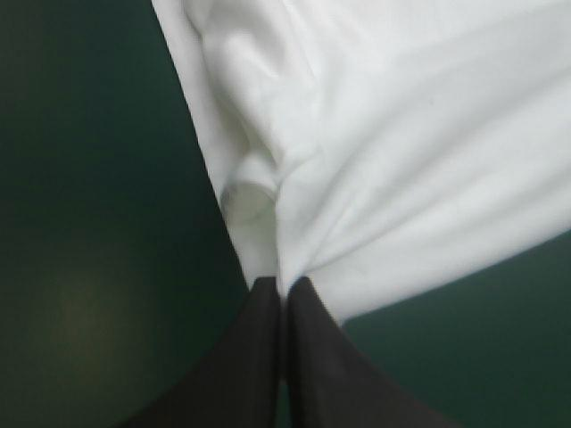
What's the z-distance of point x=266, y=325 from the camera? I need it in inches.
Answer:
4 in
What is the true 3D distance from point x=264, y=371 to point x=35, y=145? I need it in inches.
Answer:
9 in
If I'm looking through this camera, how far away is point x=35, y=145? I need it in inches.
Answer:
10 in
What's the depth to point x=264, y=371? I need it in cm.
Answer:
8 cm
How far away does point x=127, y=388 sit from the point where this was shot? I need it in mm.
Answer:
241 mm
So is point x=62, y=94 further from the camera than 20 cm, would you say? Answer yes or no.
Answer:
Yes
